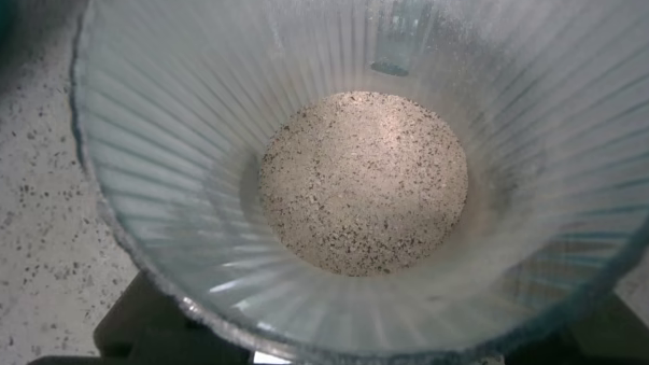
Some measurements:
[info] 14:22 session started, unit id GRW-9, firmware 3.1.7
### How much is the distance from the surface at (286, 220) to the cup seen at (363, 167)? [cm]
4.1

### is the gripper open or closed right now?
open, fingers wide apart

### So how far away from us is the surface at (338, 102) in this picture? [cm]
16.2

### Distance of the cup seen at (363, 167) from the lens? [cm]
15.5

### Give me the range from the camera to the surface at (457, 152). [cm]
15.1

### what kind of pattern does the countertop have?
small dark speckles on a pale surface

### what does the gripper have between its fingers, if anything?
there's a clear, ribbed cup-like container between its fingers, though it's hard to tell how firmly it's held.

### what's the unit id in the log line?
the unit id is GRW-9.

